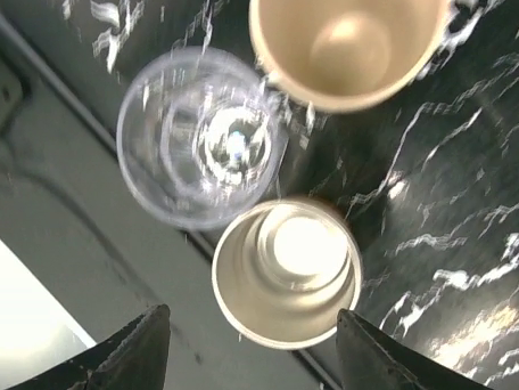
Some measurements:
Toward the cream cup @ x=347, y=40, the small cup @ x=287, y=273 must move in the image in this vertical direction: up.
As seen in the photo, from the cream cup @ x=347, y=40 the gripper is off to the left.
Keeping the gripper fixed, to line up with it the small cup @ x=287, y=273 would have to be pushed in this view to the left.
